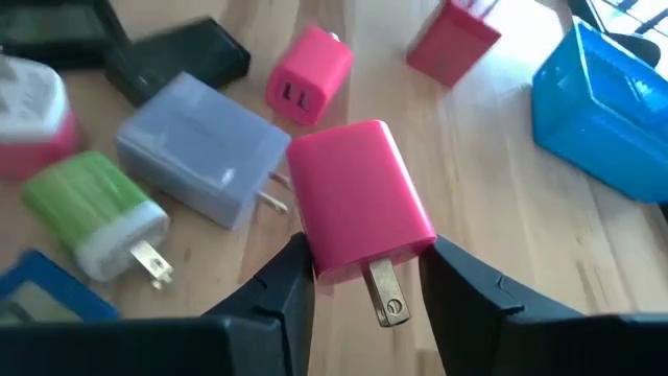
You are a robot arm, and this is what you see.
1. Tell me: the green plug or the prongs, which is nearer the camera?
the prongs
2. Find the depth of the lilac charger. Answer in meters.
0.14 meters
